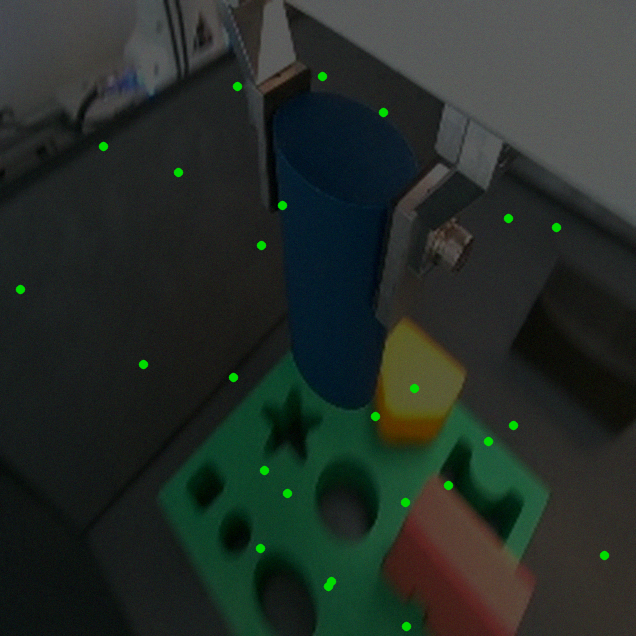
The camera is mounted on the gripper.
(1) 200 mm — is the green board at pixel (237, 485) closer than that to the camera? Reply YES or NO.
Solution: NO
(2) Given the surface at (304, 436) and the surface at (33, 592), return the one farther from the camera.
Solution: The surface at (304, 436)
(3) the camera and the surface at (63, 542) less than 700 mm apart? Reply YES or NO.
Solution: YES
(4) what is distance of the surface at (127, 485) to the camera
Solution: Approx. 371 mm
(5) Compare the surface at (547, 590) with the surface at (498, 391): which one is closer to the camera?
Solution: The surface at (547, 590)
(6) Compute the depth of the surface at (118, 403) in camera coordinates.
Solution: Approx. 363 mm
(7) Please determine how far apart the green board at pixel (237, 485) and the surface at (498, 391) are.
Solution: Approx. 284 mm
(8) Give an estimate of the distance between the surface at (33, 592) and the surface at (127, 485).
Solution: Approx. 111 mm
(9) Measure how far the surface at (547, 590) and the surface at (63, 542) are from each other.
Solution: Approx. 410 mm
